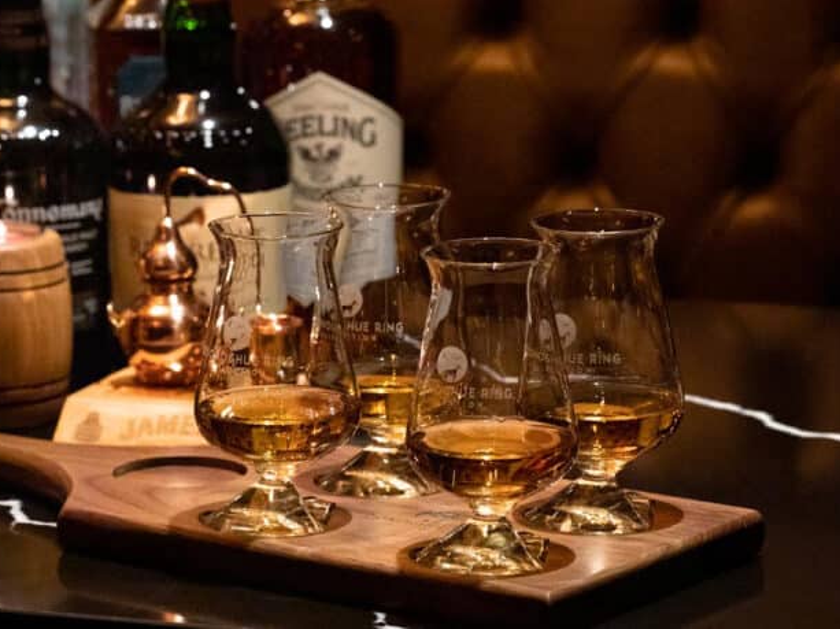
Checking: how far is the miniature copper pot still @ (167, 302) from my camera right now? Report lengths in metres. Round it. 1.3 metres
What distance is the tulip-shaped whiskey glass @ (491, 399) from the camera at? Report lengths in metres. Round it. 1.1 metres
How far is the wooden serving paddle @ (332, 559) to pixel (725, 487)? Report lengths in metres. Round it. 0.2 metres
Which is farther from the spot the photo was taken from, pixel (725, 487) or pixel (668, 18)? pixel (668, 18)
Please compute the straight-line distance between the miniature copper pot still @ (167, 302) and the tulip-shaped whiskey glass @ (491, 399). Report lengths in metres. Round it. 0.3 metres
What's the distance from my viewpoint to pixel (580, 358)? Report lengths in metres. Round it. 1.1 metres
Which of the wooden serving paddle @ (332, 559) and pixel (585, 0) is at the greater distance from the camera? pixel (585, 0)
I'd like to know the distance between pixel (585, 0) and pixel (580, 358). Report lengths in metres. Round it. 0.6 metres
